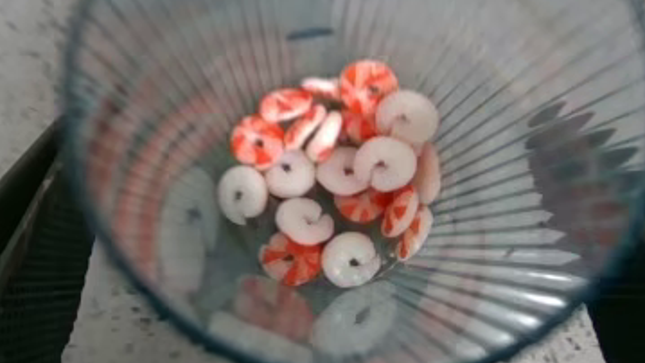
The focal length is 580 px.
Please report the distance between the lens and the spot at pixel (35, 308). (Unit: centimetres) -> 8 centimeters
Quick one: depth of the spot at pixel (9, 146) (centimetres)? -> 18 centimeters
quick q: the spot at pixel (617, 309) under 20 centimeters from the cam? Return a boolean. -> true
distance camera the spot at pixel (611, 322)
(Unit: centimetres) -> 10 centimeters
When you look at this photo, can you tell me which of the two, the spot at pixel (22, 326) or the spot at pixel (26, 108), is positioned farther away from the camera that took it? -> the spot at pixel (26, 108)
